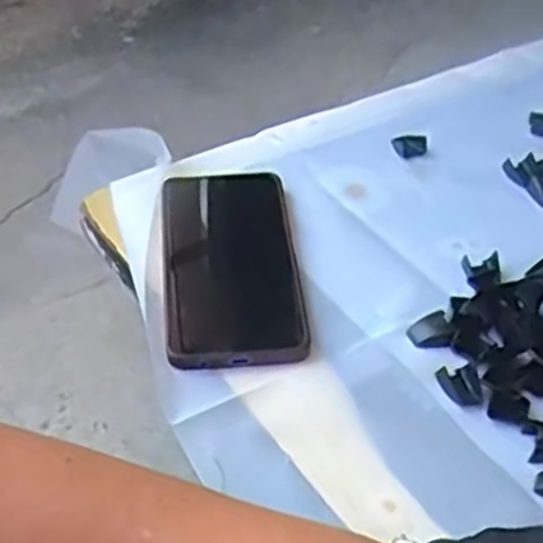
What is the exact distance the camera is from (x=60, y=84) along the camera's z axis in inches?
59.96

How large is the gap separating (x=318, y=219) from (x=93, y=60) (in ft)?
3.724

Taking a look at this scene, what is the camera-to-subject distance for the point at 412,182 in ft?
1.908

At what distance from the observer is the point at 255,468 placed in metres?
0.407

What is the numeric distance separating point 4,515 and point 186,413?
0.525 feet

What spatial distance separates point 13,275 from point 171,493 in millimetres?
965

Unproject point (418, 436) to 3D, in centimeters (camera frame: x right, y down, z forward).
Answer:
(7.2, 8.1, 41.2)

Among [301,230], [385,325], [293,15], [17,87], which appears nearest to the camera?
[385,325]

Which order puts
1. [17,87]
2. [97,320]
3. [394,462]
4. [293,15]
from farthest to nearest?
[293,15], [17,87], [97,320], [394,462]

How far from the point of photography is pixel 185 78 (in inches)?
61.16

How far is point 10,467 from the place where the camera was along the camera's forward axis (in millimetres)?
276

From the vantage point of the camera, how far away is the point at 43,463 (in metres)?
0.283

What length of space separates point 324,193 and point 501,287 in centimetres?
14.2

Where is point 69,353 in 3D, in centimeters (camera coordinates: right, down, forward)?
(-26.6, 10.8, 109.2)

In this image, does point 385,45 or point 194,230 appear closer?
point 194,230

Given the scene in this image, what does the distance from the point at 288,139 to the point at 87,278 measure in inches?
23.67

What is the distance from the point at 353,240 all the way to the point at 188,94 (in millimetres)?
1060

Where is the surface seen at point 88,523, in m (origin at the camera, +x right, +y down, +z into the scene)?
(-0.060, 0.083, 0.268)

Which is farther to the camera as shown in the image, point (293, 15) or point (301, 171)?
point (293, 15)

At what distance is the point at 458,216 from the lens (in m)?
0.548

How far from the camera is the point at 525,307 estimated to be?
471 mm

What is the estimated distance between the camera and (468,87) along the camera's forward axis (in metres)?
0.661
